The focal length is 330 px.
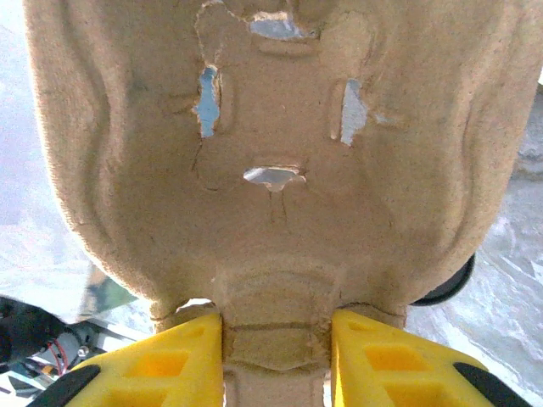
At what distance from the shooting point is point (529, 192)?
35.8cm

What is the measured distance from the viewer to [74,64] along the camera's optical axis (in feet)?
0.199

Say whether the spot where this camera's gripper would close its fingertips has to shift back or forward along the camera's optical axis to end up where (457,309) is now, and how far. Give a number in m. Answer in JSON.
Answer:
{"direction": "forward", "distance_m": 0.275}

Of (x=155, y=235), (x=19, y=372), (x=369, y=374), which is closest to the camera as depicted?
(x=369, y=374)

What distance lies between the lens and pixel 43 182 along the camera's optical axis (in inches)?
9.18

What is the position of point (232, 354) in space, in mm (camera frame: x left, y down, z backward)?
(11, 39, -85)

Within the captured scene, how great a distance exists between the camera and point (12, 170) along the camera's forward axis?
21.5cm

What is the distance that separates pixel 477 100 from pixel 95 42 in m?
0.077

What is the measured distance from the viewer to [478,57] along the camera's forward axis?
0.217 ft

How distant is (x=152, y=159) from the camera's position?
0.263ft

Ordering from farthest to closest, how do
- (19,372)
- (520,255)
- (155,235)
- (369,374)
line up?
1. (19,372)
2. (520,255)
3. (155,235)
4. (369,374)

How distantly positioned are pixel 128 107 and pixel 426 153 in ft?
0.227

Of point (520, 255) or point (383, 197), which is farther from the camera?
point (520, 255)

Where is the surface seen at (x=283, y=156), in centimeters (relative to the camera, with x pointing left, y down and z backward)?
(-0.3, -1.5, -10.2)

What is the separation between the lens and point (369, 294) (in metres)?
0.091

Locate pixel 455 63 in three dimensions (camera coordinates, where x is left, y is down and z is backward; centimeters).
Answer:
(-3.8, -3.0, -6.9)

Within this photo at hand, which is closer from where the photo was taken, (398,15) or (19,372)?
(398,15)

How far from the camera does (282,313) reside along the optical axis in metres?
0.085

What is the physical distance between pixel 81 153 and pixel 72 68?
1.6 cm

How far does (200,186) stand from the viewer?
0.094 m

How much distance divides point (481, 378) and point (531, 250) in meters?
0.384

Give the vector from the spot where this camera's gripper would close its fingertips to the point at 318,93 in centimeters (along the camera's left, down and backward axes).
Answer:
(-1.3, -6.9, -0.7)

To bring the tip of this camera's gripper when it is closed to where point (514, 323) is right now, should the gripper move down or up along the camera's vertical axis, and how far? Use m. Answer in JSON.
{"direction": "down", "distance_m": 0.094}

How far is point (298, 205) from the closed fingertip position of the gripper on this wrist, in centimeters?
3.6

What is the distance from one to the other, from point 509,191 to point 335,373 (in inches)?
15.06

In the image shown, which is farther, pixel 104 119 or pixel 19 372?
pixel 19 372

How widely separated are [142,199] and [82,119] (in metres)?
0.023
